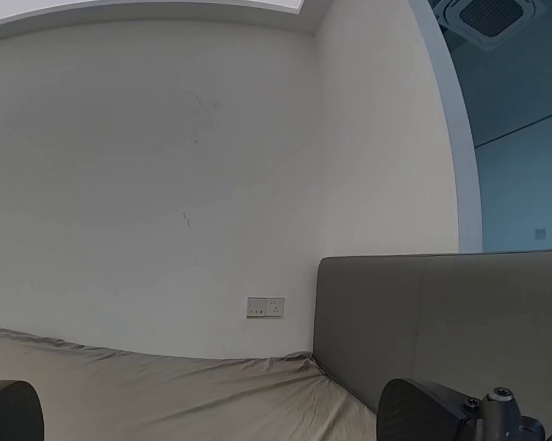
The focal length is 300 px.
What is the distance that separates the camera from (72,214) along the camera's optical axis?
118.0 cm

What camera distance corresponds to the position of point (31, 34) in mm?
1208

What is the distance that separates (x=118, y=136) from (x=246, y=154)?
65.3cm

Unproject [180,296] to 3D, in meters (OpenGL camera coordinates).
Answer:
(-0.432, -0.350, -1.271)

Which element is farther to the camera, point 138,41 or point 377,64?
point 138,41

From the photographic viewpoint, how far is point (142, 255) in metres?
1.249

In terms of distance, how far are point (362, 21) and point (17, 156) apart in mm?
1827

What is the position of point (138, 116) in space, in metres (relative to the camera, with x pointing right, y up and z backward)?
(-0.675, 0.541, -1.330)

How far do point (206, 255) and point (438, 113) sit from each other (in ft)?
3.567

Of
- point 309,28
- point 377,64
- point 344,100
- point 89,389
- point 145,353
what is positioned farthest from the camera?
point 309,28

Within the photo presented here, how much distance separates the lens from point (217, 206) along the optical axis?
137.2 cm

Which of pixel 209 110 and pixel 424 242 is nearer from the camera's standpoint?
pixel 424 242

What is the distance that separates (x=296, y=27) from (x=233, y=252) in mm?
1424

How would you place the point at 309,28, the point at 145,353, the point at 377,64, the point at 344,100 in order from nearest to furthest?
the point at 377,64, the point at 145,353, the point at 344,100, the point at 309,28

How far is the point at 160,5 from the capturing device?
4.384 feet

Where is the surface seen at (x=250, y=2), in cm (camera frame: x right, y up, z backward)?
(-7.9, 129.2, -145.4)

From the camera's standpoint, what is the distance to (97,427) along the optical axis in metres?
0.540

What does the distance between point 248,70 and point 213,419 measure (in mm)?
1629

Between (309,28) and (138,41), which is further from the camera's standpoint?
(309,28)

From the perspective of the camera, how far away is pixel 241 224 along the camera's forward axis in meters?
1.390

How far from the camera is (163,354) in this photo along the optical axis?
1.211 meters

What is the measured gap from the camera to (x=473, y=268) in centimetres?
55.5

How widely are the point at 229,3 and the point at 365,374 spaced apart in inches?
74.95
